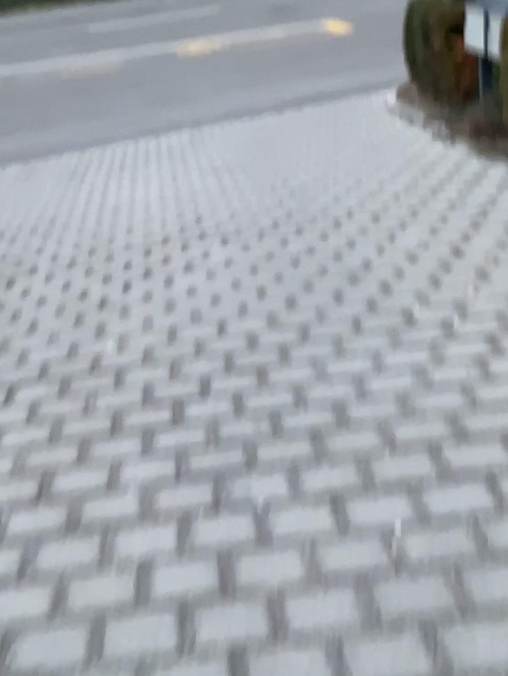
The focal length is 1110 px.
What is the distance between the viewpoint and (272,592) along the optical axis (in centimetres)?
261

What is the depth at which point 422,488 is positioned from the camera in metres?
3.00

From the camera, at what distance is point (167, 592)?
265 cm

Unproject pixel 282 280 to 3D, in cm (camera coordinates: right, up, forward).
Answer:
(12, 26, 493)

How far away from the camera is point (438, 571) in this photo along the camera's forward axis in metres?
2.62

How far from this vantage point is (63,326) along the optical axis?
471cm

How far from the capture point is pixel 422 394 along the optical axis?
3598 mm

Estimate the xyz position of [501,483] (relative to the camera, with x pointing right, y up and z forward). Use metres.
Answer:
(0.63, -0.37, 2.98)

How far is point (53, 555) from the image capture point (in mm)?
2873

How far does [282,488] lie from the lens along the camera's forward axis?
309 cm

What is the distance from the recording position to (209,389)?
3833 mm
